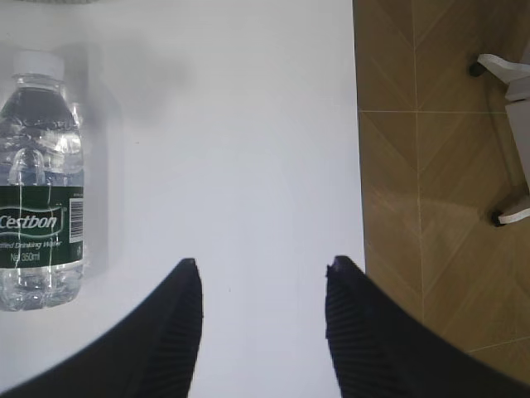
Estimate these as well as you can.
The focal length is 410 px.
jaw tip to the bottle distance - 22.2 centimetres
